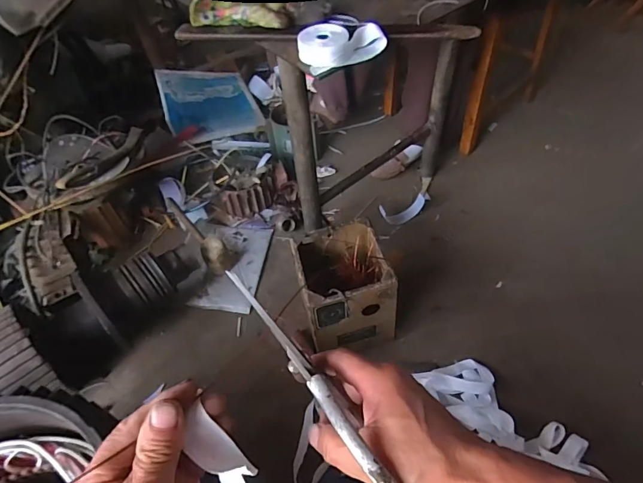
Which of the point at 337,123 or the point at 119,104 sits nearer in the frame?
the point at 337,123

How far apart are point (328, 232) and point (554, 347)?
0.601 m

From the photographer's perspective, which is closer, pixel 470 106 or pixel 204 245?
pixel 204 245

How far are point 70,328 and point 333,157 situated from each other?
0.959 metres

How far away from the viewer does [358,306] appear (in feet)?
2.803

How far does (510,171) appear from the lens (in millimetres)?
1429

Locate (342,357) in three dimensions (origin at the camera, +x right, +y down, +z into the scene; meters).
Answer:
(0.015, 0.085, 0.307)

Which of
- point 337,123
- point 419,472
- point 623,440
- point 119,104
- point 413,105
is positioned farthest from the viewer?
point 119,104

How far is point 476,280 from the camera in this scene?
1.092 meters

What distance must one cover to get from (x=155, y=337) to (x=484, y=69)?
3.794 ft

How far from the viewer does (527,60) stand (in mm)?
1430

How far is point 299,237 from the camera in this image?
2.967 feet

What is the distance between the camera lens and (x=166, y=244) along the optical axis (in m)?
1.294

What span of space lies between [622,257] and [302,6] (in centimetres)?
118.7

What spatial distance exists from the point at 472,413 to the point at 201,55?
184.5 centimetres

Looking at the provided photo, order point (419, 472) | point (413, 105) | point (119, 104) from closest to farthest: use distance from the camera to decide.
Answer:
point (419, 472)
point (413, 105)
point (119, 104)

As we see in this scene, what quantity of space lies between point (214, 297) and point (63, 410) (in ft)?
2.062

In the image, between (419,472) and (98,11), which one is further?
(98,11)

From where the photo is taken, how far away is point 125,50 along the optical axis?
5.911 feet

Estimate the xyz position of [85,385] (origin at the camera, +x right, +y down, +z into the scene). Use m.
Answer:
(-0.547, 0.333, 0.966)

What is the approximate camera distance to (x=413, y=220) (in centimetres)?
125.2

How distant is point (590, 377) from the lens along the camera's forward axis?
93.6cm

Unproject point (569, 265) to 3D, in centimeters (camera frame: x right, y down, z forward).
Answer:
(71.8, 6.8, 120.6)
